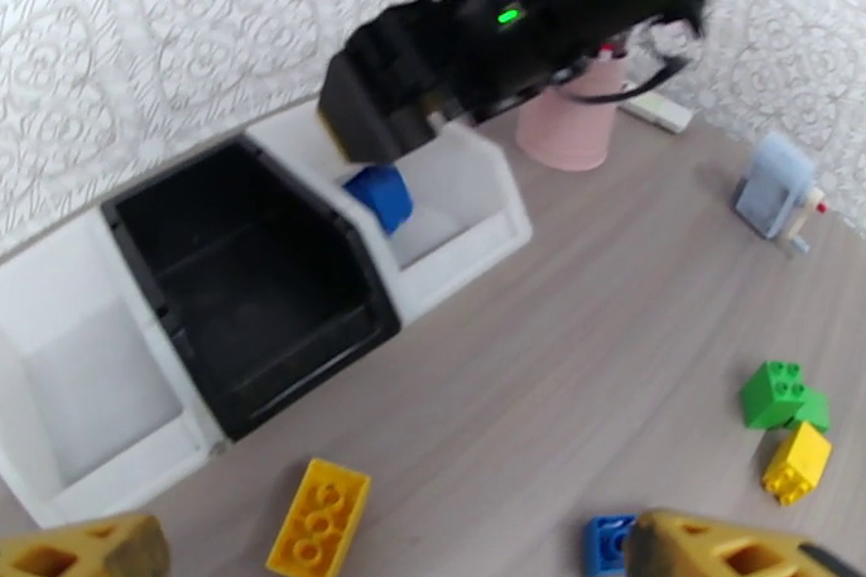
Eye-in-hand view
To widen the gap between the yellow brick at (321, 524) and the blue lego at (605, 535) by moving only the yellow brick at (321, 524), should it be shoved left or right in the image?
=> left
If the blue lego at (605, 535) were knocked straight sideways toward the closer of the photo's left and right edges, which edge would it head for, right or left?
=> right
